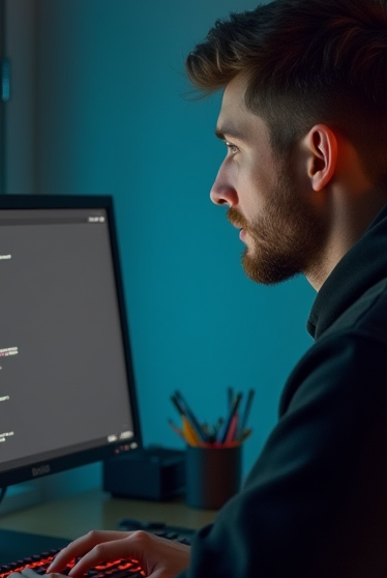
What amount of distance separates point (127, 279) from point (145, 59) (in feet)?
1.42

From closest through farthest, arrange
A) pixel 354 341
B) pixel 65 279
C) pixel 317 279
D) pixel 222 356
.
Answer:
1. pixel 354 341
2. pixel 317 279
3. pixel 65 279
4. pixel 222 356

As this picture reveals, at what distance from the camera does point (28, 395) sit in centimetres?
163

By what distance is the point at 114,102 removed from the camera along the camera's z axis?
7.40 ft

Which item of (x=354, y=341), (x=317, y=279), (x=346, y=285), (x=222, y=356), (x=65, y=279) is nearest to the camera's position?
(x=354, y=341)

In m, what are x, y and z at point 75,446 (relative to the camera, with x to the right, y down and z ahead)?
(-0.18, 0.24, 1.71)

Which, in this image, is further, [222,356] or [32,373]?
[222,356]

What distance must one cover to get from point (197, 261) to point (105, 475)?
469mm

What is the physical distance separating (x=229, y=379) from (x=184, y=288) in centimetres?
20

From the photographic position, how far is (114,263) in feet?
6.06

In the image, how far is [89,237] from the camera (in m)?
1.80

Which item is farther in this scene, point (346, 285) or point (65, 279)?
point (65, 279)

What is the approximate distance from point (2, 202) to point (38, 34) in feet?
2.61

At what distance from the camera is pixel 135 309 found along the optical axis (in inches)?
89.4

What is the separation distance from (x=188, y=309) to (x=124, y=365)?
40 centimetres

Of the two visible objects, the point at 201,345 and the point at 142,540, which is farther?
the point at 201,345

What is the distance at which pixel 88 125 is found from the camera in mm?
2278

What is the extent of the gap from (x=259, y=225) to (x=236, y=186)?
7cm

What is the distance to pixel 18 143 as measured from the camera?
225cm

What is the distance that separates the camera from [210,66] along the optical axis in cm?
146

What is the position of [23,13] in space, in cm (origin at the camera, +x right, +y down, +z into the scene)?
(-34, -54, 225)

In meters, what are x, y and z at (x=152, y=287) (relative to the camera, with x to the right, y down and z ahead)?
(-0.08, 0.00, 2.25)

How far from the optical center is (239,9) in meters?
2.13
